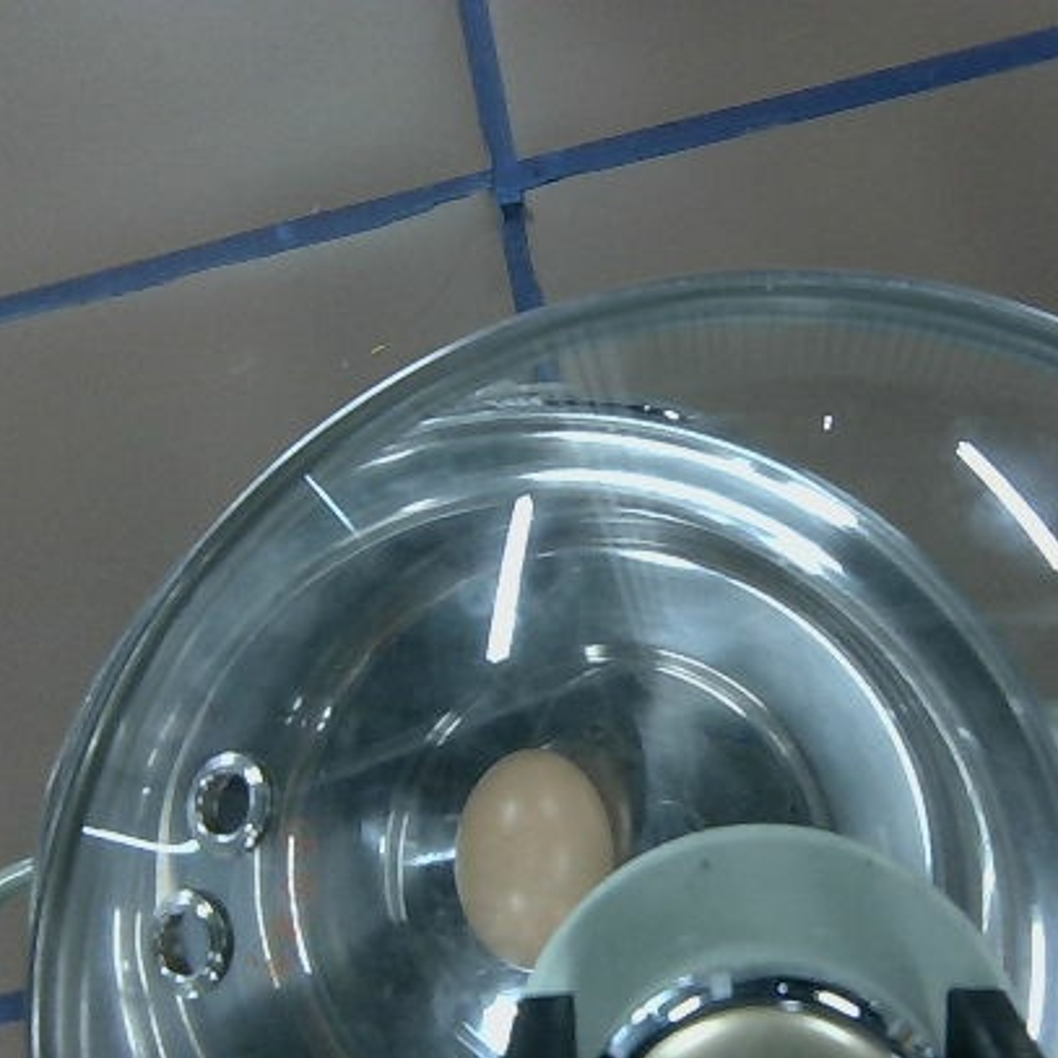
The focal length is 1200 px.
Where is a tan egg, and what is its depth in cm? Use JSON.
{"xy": [534, 846], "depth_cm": 27.8}
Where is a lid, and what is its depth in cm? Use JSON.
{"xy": [890, 565], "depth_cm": 24.9}
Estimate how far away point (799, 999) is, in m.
0.140
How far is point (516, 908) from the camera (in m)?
0.280
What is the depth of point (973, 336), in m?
0.206
